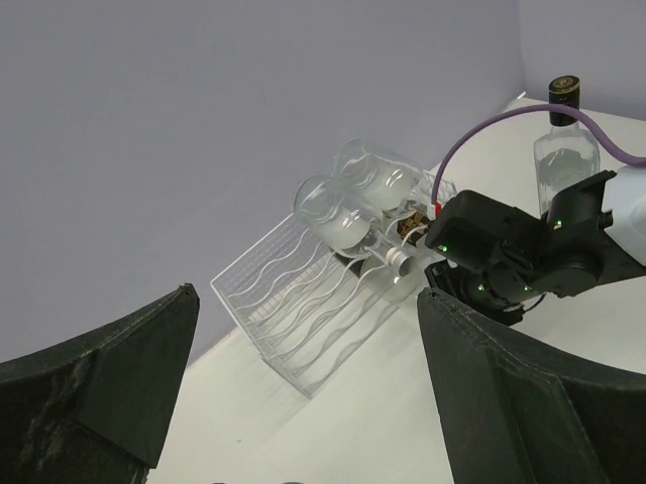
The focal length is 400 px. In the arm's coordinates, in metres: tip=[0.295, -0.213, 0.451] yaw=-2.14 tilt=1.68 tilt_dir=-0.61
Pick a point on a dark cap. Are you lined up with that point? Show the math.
Dark cap: pixel (566, 86)
Spot straight below the gripper: below the picture
Gap right in the picture ≈ 0.222 m
Gap up in the picture ≈ 0.320 m
Picture right, in the arm's axes = (cos(yaw), sin(yaw)) = (cos(-2.14), sin(-2.14)) = (-0.539, -0.842)
Picture up, in the arm's axes = (-sin(yaw), cos(yaw)) = (0.842, -0.539)
Move = gap right × picture right + gap up × picture up = 0.222 × (-0.539, -0.842) + 0.320 × (0.842, -0.539) = (0.150, -0.359) m
Target = tip + move = (0.295, -0.213) + (0.150, -0.359) = (0.445, -0.572) m
Length of the move = √(0.150² + (-0.359)²) = 0.389 m
Lined up (within 0.02 m)? 0.389 ≥ 0.02, so no
